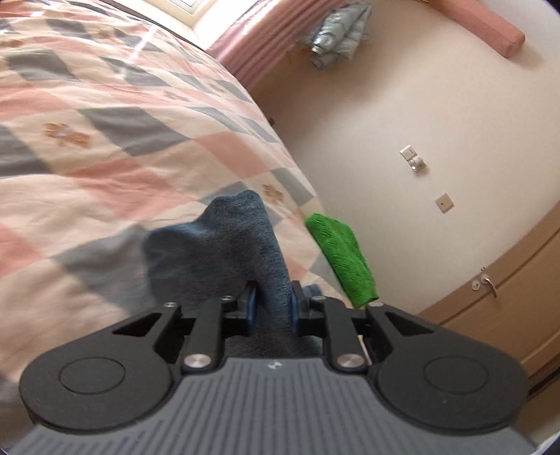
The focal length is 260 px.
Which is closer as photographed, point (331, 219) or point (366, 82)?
point (331, 219)

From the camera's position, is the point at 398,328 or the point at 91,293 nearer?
the point at 398,328

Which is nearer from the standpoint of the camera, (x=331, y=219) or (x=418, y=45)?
(x=331, y=219)

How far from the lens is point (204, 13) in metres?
1.750

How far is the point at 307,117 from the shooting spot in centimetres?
192.5

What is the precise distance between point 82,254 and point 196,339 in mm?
230

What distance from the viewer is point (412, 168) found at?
1463mm

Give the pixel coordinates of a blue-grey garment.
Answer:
[242, 245]

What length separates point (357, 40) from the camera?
1471 mm

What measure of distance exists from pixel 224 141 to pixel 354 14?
168.5 centimetres

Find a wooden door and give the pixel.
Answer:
(497,301)

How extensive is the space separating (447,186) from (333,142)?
0.860 m

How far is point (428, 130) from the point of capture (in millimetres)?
1402

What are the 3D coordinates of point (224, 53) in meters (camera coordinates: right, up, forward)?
(-0.366, 1.201, 1.539)

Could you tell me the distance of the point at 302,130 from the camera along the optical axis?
1947 mm

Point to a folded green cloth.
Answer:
[341, 259]

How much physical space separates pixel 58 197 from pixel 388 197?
1639 mm

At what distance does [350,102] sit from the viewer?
1.713 meters

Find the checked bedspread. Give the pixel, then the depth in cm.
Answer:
(105, 140), 33.7 cm

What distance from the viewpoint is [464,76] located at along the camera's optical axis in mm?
1226

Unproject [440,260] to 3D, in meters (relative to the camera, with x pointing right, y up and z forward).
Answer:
(0.972, -0.219, 1.317)
